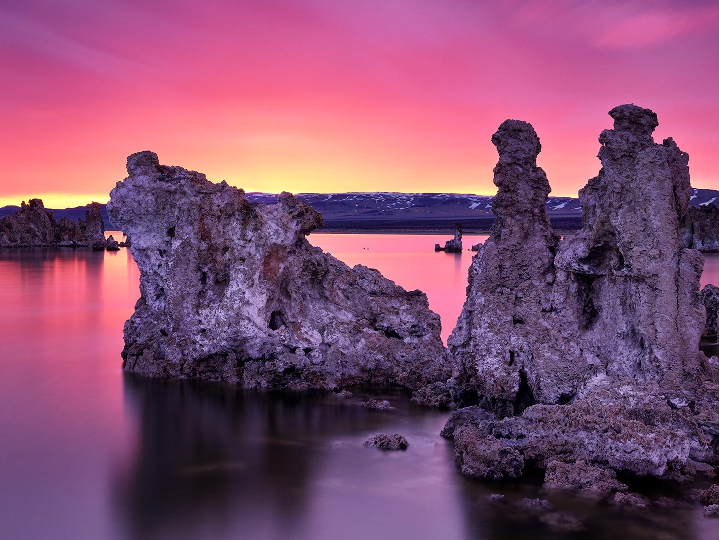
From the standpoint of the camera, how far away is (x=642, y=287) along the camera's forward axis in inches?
528

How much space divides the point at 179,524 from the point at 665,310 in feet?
26.9

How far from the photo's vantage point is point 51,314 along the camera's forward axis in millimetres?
31671

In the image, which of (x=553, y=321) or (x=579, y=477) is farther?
(x=553, y=321)

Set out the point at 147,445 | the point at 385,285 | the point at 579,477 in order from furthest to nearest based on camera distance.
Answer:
the point at 385,285 → the point at 147,445 → the point at 579,477

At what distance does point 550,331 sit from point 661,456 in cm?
297

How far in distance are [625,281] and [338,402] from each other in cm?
594

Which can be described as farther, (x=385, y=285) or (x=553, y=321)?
(x=385, y=285)

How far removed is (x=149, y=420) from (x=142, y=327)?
5030 mm

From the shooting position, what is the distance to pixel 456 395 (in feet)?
49.5

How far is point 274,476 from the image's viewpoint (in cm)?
1171

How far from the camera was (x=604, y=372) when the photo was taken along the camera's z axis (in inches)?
534

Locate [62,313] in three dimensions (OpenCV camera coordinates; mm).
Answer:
(-12450, 1846, 32120)

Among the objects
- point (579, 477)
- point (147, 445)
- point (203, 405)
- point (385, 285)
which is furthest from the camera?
point (385, 285)

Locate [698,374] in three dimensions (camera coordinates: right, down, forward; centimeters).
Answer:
(534, 165, 1358)

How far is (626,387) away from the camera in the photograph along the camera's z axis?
12595mm

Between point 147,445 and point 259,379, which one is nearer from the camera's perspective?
point 147,445

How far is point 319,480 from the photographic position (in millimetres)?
11587

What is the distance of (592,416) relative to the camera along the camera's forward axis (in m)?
11.9

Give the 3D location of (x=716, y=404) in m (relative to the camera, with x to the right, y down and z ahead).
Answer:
(5.46, 2.06, 13.26)

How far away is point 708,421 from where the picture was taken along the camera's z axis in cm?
1254

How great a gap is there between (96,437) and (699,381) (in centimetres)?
1013

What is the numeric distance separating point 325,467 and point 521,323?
423 cm
